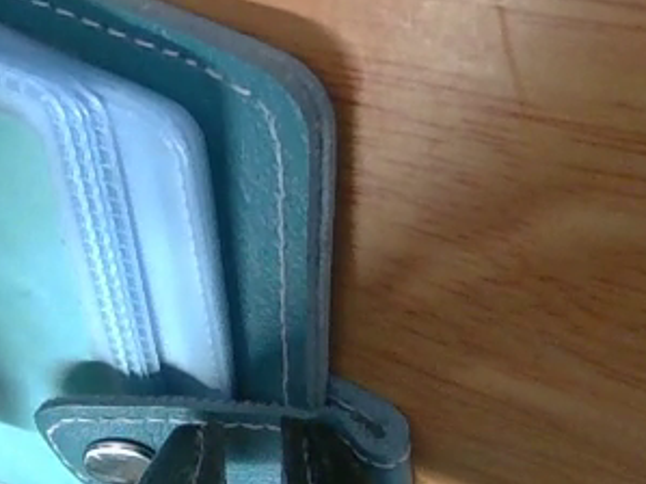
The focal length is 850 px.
Prompt: Kindly provide the distance between pixel (441,348) and the metal stud at (117,463). (in centimeters) Round it. Just the number.
Response: 4

Prompt: Q: distance between the card holder at (279,197) and pixel (251,338)? (in centimeters) Round it. Just the number.
Response: 2

Prompt: At what distance from the camera does the metal stud at (117,463) appear? (in centimeters) Round it. Just the number.
Response: 10

Prompt: Pixel (387,396) to pixel (634,271), how far? (in centimeters) Round it. Just the number.
Response: 3

Prompt: What distance is the card holder at (279,197) from the camera at? (in centimeters) Round it. Just the number.
Response: 7

